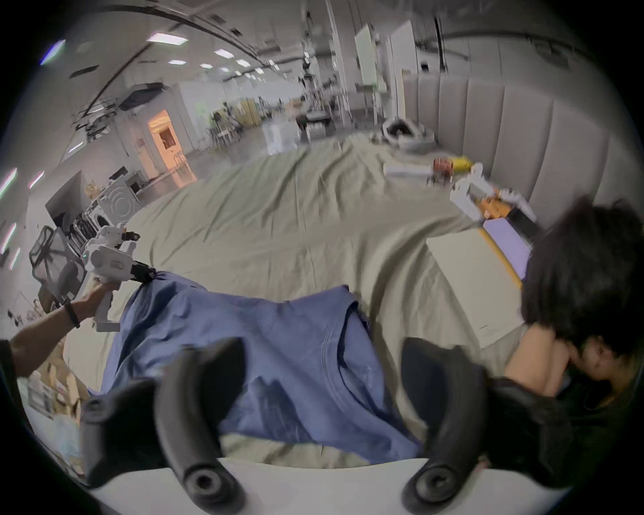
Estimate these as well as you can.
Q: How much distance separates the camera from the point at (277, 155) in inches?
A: About 32.1 inches.
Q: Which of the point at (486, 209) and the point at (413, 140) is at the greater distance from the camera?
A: The point at (413, 140).
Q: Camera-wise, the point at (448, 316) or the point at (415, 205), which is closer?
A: The point at (448, 316).
